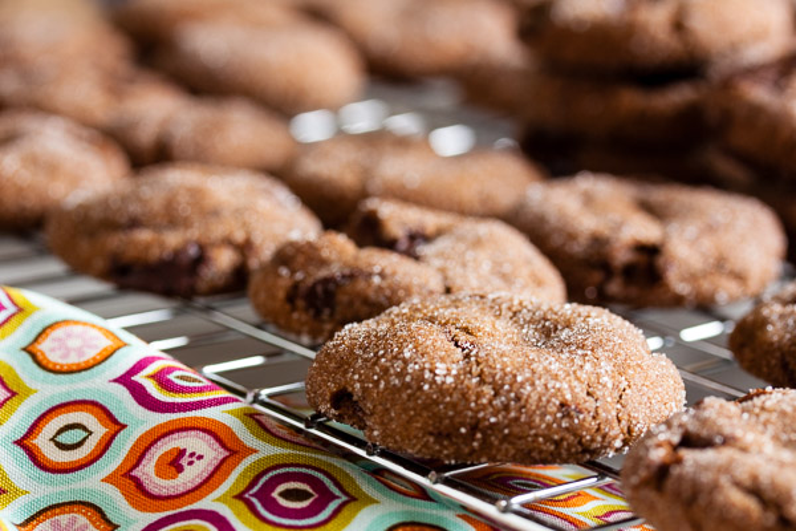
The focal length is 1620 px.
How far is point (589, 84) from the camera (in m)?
0.473
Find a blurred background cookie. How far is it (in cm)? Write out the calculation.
Position in the image: (652, 240)
Endpoints: (511, 222), (782, 256)
Apparent size = √((782 − 511)² + (256 − 222)²) = 273 px
True size ≈ 6.8 cm
Depth = focal length × true size ÷ apparent size = 1620 × 6.8 ÷ 273 = 40.4 cm
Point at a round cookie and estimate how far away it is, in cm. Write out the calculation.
Position in the image: (495, 381)
Endpoints: (309, 373), (681, 386)
Apparent size = √((681 − 309)² + (386 − 373)²) = 372 px
True size ≈ 6.8 cm
Depth = focal length × true size ÷ apparent size = 1620 × 6.8 ÷ 372 = 29.6 cm
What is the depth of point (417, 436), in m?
0.292
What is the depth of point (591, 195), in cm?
42.5
